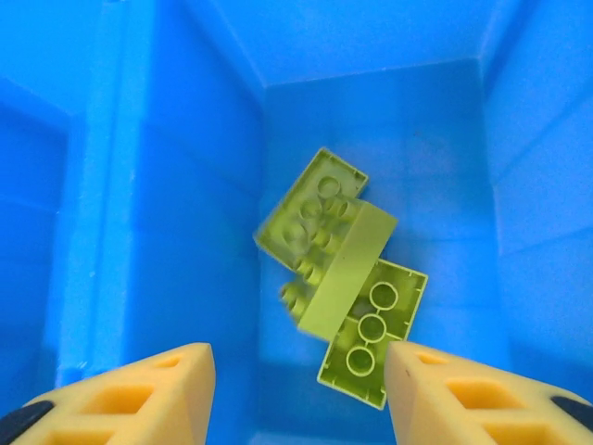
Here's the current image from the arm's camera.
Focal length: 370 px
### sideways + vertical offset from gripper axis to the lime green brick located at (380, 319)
3.9 centimeters to the right and 4.1 centimeters down

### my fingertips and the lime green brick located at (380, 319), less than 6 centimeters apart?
nope

